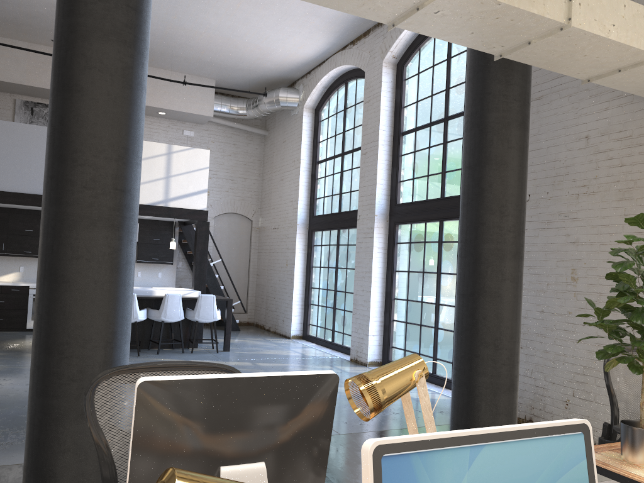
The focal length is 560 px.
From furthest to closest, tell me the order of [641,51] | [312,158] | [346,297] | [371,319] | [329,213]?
[312,158] → [329,213] → [346,297] → [371,319] → [641,51]

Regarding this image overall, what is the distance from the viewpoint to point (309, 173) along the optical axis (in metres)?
11.4

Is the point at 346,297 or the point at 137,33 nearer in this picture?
the point at 137,33

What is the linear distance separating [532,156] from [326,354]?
16.7 feet

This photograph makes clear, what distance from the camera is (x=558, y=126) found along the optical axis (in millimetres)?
5544

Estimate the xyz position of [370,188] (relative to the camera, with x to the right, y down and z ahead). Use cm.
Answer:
(76, -96, 879)

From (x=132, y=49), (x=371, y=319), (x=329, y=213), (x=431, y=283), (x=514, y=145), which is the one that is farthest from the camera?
(x=329, y=213)

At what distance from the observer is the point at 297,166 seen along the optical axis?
11.5m

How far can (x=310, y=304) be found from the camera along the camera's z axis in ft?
36.8

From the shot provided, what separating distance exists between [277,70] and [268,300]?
195 inches

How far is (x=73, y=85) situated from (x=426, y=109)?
233 inches

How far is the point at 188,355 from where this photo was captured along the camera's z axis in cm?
871

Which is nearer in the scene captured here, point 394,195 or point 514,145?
point 514,145

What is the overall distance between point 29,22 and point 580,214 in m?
9.35

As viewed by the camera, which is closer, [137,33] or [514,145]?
[137,33]

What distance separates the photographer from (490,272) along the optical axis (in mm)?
4394

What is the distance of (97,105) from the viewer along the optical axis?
10.1 ft

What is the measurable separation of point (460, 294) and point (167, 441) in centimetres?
367

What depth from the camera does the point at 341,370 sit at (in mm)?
8121

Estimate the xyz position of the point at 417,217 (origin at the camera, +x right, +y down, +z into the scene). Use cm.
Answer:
(138, -47, 805)

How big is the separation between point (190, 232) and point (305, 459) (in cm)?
1074

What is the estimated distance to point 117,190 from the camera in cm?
314

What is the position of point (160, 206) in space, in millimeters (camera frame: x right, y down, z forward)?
(-2808, -758, 9707)
